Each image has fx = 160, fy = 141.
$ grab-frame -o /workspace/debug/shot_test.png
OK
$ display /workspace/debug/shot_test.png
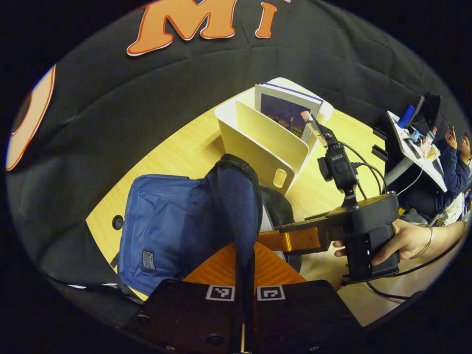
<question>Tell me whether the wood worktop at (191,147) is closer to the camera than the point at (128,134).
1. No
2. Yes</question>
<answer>1</answer>
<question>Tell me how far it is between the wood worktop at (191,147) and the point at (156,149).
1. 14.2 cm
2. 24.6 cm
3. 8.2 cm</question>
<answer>1</answer>
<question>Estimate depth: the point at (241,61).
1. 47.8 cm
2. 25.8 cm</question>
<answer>1</answer>
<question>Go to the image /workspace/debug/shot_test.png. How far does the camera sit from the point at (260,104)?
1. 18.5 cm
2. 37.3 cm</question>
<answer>2</answer>
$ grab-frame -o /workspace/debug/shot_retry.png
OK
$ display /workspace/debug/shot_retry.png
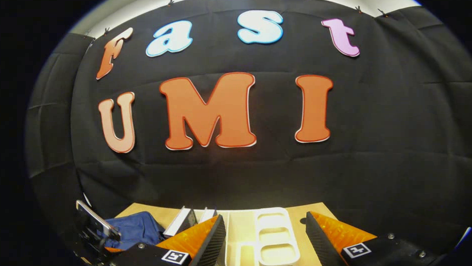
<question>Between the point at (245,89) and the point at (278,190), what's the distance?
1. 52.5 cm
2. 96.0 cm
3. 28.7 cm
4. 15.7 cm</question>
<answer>1</answer>
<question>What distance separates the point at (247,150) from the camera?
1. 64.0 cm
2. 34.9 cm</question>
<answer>1</answer>
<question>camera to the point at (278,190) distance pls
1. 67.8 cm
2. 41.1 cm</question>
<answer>1</answer>
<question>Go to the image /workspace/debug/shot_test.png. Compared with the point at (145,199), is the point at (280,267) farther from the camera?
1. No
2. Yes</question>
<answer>1</answer>
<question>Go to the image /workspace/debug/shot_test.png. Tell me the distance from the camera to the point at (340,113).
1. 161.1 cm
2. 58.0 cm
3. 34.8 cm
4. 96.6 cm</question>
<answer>2</answer>
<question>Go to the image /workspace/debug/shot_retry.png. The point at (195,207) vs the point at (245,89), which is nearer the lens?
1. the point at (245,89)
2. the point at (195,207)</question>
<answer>1</answer>
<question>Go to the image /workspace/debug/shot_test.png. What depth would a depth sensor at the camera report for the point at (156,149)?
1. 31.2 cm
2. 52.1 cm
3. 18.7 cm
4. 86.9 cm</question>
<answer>2</answer>
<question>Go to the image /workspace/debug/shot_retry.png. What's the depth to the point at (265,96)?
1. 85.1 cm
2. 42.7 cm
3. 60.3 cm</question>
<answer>3</answer>
